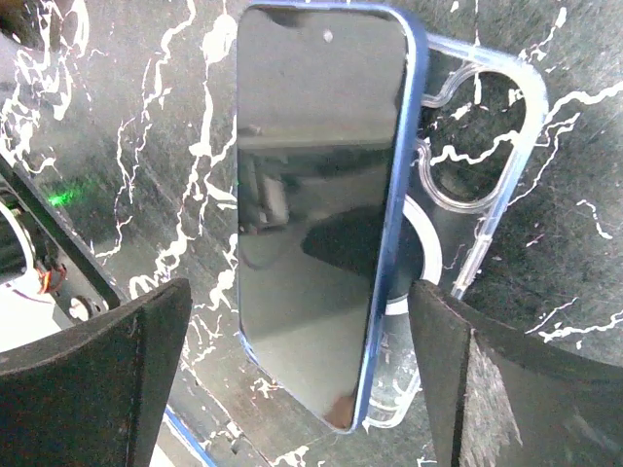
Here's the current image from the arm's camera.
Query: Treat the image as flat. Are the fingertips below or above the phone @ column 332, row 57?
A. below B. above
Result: A
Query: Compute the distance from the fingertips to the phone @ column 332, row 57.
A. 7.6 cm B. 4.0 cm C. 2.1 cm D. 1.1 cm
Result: A
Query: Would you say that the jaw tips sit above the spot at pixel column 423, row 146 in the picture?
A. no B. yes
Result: A
